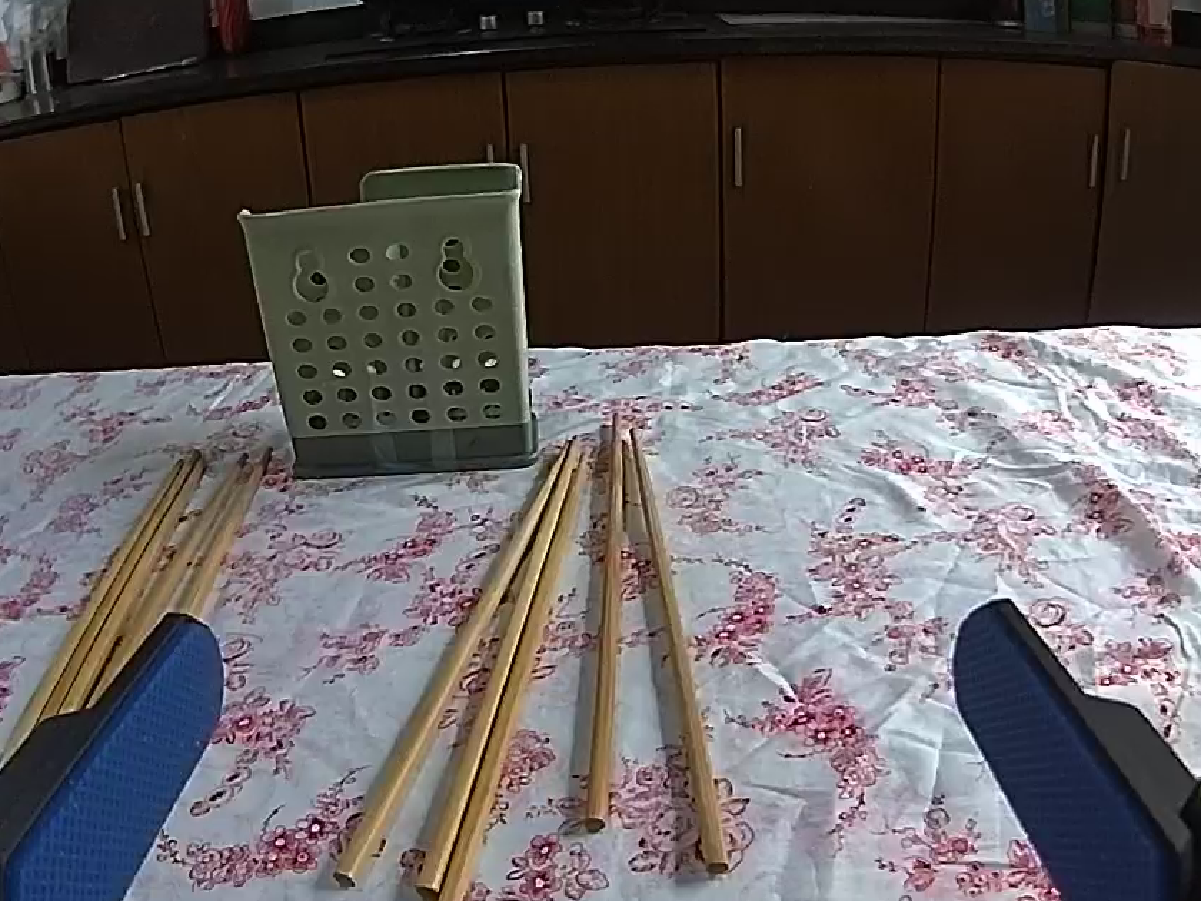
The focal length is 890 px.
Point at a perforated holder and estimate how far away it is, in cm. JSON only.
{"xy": [389, 302], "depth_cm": 40.6}
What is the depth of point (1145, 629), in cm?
29.1
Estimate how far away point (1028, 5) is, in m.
1.704
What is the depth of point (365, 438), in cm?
43.8
